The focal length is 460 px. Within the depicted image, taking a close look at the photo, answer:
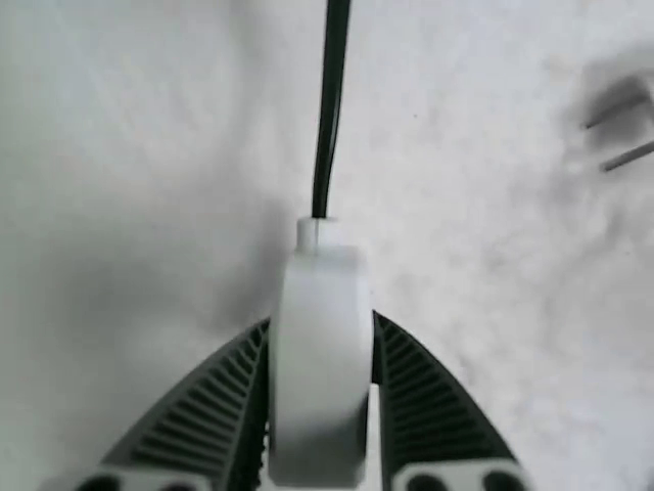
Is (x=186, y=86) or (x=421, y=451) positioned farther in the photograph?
(x=186, y=86)

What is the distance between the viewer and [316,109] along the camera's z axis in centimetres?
12.5

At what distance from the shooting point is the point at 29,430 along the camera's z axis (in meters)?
0.172

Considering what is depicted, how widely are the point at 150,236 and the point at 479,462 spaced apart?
0.355 feet

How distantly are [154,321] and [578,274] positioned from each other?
138 mm

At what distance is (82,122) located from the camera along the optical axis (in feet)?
0.411

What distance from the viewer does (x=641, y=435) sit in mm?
181

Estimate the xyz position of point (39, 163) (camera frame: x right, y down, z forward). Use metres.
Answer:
(-0.081, -0.023, 0.130)

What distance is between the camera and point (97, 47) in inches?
4.63

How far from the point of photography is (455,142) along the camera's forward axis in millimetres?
130

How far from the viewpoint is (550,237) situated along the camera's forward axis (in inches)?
5.62

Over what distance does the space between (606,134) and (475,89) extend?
0.040 meters

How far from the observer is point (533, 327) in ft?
0.516

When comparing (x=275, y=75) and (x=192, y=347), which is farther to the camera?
(x=192, y=347)

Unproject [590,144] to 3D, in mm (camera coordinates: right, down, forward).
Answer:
(74, -28, 131)

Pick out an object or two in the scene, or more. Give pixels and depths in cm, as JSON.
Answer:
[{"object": "white connector", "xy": [319, 410], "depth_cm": 10.3}, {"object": "worktop", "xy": [124, 153], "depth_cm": 12.9}]

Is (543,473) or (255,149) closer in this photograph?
(255,149)

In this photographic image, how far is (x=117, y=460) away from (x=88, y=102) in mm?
91
